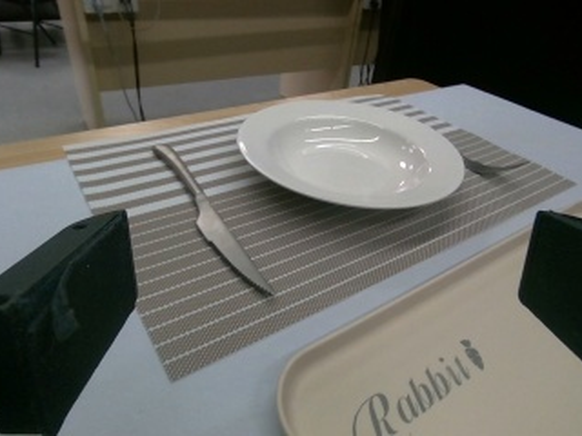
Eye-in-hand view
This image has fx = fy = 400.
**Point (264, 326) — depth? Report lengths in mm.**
243 millimetres.

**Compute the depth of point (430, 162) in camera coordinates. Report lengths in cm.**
38.1 centimetres.

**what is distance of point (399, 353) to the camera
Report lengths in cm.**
23.2 centimetres.

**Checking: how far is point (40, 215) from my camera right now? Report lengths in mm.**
305 millimetres.

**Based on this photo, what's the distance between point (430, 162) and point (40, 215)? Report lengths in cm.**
34.2 centimetres.

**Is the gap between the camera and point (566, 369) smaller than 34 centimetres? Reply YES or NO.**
YES.

